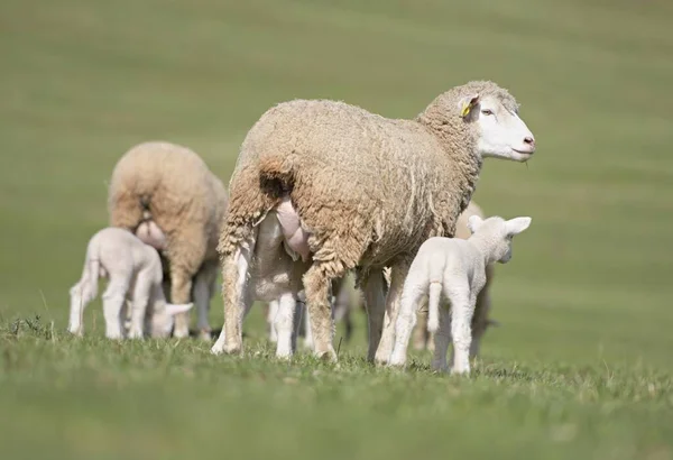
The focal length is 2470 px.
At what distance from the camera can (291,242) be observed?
17781 mm

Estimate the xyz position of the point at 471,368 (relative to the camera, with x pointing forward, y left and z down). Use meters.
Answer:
(18.62, -1.02, 1.04)

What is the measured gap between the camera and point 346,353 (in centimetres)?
2070

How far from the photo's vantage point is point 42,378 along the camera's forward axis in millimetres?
10742

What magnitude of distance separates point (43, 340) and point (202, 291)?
15360mm

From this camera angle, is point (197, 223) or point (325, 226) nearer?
point (325, 226)

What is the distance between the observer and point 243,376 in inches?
504

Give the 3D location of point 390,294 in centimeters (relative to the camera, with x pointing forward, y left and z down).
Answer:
(1884, -42, 49)

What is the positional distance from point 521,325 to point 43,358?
41.3m

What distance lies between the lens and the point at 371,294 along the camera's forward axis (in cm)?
1998

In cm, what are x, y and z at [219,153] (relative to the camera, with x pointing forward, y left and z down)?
(7775, 369, -242)

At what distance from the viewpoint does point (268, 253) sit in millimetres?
18172

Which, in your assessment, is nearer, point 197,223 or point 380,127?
point 380,127

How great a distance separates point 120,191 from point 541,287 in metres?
34.0

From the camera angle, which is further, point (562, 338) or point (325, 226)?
point (562, 338)

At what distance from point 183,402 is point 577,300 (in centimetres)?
4861

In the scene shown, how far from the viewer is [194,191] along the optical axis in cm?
2781

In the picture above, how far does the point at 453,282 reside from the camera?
15672 mm

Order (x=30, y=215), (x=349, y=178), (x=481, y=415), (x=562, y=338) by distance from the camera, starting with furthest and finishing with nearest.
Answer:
(x=30, y=215) → (x=562, y=338) → (x=349, y=178) → (x=481, y=415)

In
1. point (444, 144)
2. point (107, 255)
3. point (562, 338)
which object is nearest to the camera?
point (444, 144)

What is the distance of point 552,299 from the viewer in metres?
58.3

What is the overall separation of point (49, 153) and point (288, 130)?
60530 mm

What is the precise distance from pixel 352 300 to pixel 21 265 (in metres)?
17.7
